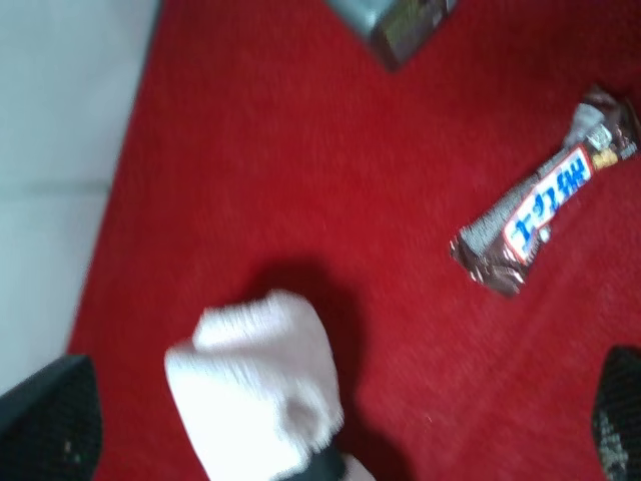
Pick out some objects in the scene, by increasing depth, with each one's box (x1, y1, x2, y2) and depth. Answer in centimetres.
1. gray box: [327, 0, 456, 70], 28.5 cm
2. white cloth: [165, 292, 343, 481], 30.5 cm
3. brown candy bar: [451, 87, 641, 297], 33.8 cm

